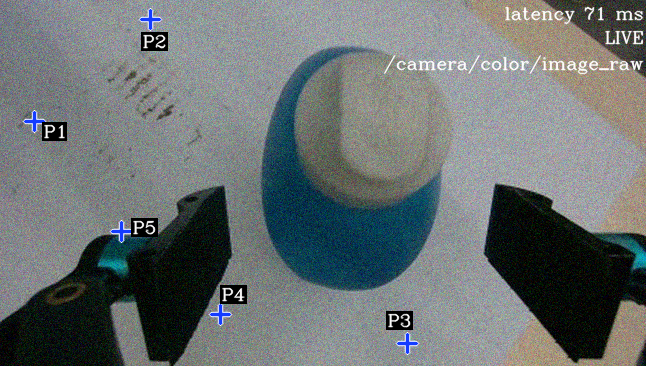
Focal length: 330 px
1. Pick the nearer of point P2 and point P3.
Point P3
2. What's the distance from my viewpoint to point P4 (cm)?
23.1 cm
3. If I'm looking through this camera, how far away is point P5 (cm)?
24.0 cm
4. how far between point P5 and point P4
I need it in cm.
9.5 cm
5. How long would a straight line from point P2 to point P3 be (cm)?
33.5 cm
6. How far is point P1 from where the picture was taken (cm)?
25.5 cm
